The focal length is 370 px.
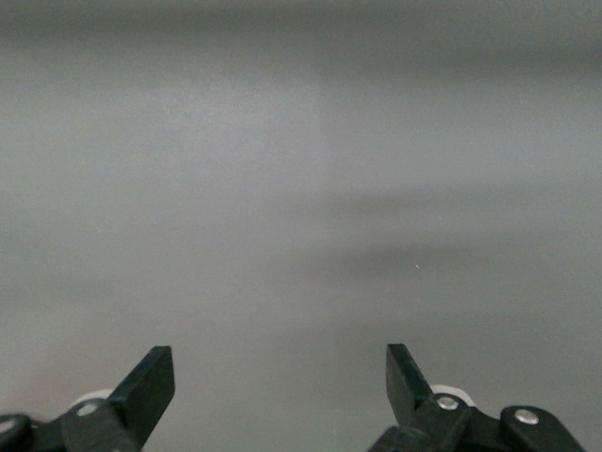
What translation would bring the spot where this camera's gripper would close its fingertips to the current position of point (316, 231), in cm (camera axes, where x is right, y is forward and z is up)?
(2.9, 37.1, 6.1)

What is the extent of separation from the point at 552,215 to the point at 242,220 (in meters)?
0.457

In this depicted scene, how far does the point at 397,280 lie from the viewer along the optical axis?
0.556 m

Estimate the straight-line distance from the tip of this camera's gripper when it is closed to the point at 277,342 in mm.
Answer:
434

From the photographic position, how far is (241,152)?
19.90 inches

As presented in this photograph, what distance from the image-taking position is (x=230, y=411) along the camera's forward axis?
0.613 meters

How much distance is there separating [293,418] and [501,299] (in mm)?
394

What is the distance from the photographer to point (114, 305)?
1.842 ft

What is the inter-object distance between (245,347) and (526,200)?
18.96 inches

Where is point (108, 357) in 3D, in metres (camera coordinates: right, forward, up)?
(-0.316, 0.584, -0.206)

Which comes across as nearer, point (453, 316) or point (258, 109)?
point (258, 109)

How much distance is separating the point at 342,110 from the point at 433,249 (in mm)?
242

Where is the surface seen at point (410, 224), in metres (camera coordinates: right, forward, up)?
(0.156, 0.535, 0.008)

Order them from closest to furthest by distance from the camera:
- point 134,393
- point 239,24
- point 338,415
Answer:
point 134,393, point 239,24, point 338,415

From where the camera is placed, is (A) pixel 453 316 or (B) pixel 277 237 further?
(A) pixel 453 316

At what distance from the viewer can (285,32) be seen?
46.8 centimetres

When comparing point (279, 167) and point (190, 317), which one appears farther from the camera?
point (190, 317)

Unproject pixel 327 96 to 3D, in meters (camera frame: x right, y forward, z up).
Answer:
(0.032, 0.488, 0.179)

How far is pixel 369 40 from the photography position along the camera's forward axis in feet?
1.546

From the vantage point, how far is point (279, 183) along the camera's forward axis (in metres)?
0.517

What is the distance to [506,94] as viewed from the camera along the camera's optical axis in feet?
1.608

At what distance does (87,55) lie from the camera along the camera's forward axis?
472 millimetres

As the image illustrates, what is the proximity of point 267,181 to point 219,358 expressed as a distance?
0.297 meters

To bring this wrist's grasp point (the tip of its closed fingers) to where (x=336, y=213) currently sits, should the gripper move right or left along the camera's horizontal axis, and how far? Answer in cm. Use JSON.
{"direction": "right", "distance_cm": 5.7}

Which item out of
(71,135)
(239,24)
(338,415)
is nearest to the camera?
(239,24)

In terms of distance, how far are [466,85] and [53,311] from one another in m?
0.692

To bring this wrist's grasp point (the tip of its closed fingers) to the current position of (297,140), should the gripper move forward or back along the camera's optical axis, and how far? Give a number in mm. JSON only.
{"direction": "forward", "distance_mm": 338}
